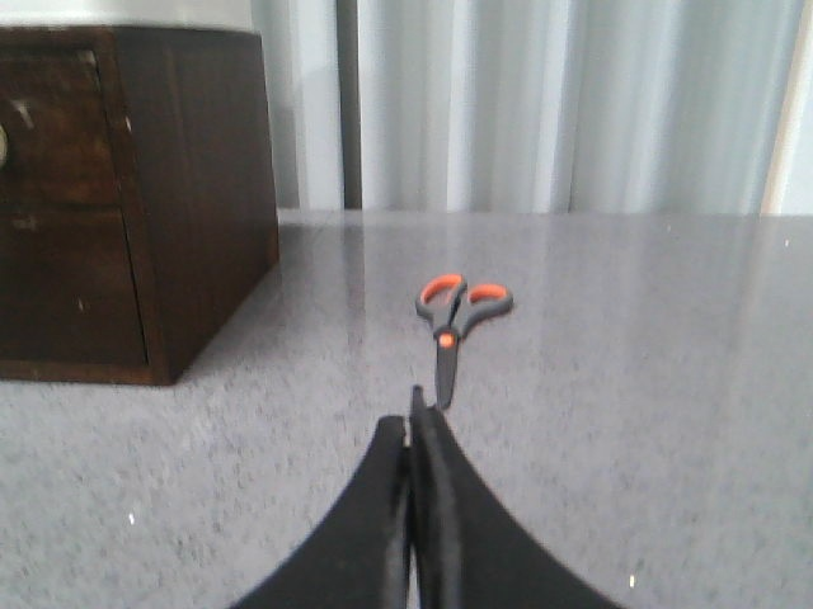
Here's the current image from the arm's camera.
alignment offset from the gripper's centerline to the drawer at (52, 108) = left 19.0cm and up 4.4cm
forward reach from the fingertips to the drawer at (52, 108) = 24.7cm
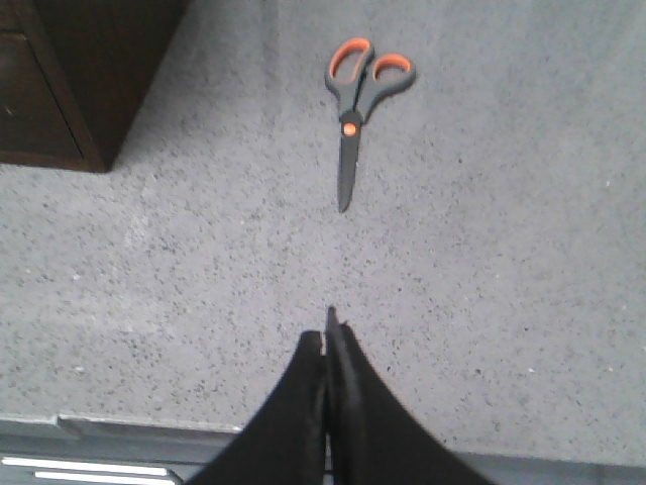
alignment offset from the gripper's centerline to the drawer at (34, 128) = left 19.3cm and up 1.8cm
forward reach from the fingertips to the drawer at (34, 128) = 23.5cm
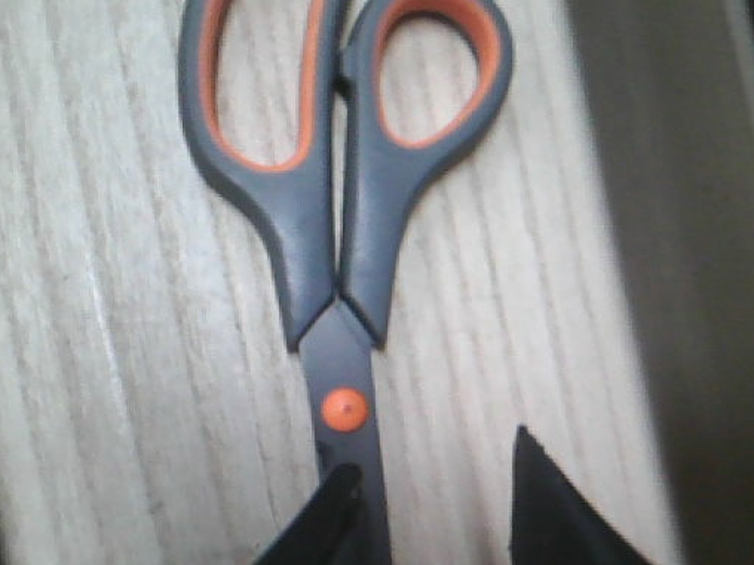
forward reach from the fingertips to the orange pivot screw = 4.6cm
